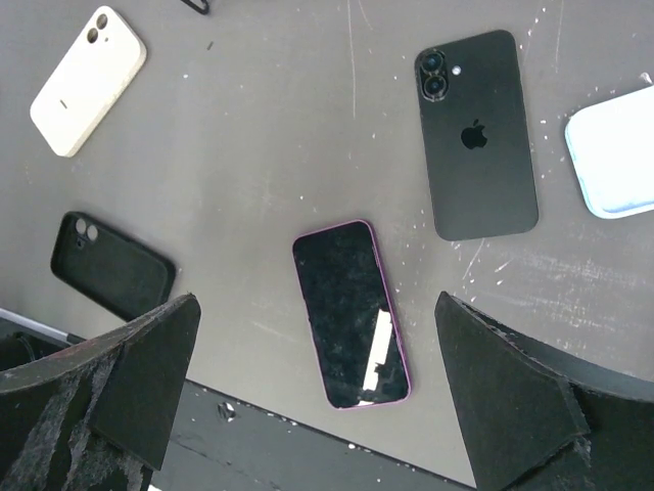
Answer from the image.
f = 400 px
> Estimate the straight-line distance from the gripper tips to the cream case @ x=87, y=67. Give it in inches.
16.0 inches
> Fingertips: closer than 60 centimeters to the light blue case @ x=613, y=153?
Yes
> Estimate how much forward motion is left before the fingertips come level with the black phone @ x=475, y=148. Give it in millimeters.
163 millimeters
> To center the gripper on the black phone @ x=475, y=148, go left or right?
Right
